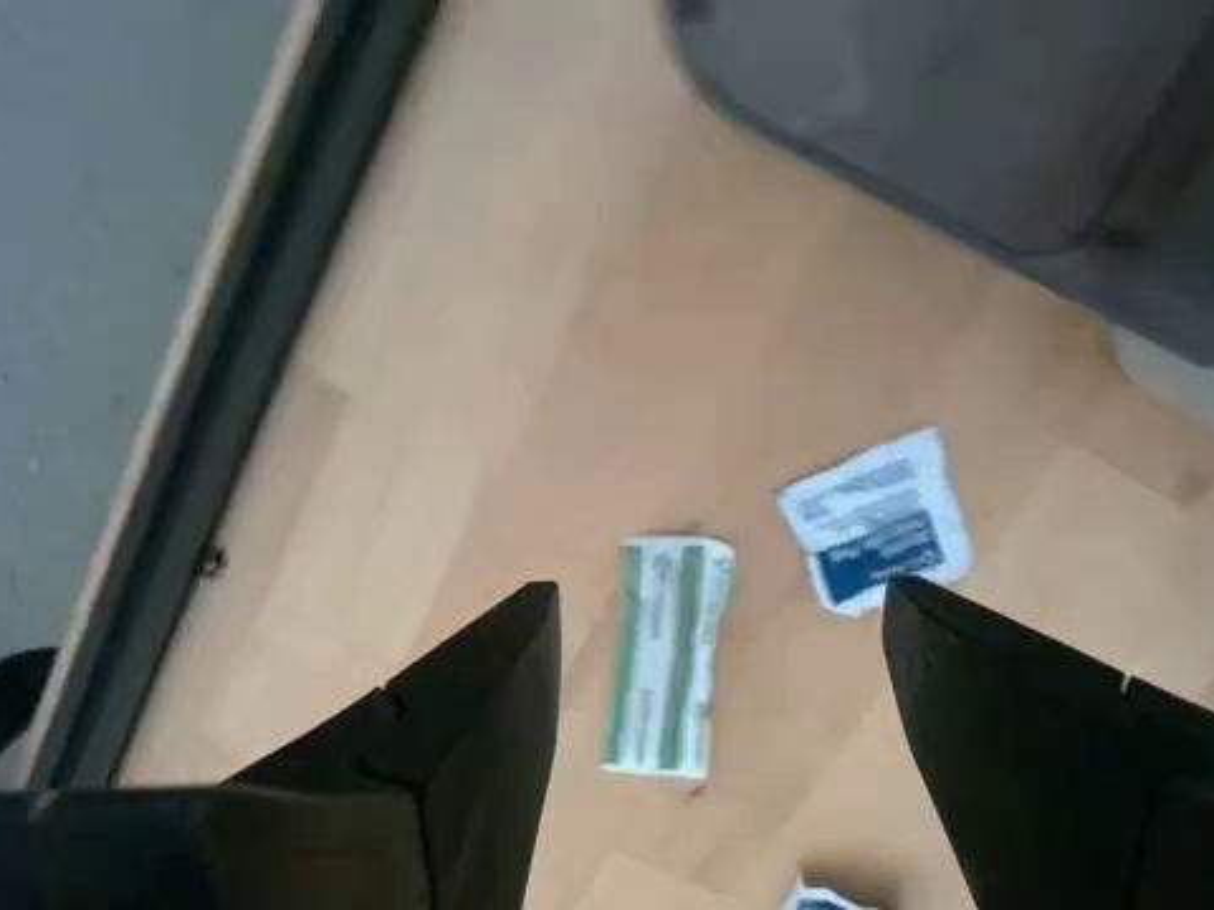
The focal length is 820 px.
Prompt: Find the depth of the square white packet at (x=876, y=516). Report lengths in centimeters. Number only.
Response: 24.3

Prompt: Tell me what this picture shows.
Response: A dark gripper is held over a light wooden surface with a few small, flat packets lying on it.

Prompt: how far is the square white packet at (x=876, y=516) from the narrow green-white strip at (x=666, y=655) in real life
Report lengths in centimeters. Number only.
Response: 7.8

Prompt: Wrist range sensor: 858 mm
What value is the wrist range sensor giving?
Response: 858 mm

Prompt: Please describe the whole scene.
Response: Two black gripper fingers reach in from the bottom over a pale wooden surface, where there is a striped green and white packet, a white packet with a dark blue patch, and part of another white and blue item at the bottom edge. A dark grey object fills the top right corner. On the left, a dark strip with a pale edge separates the wood from a grey-blue surface.

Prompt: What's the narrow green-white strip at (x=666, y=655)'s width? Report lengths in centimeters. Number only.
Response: 3.1

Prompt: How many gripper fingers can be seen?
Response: Two fingers

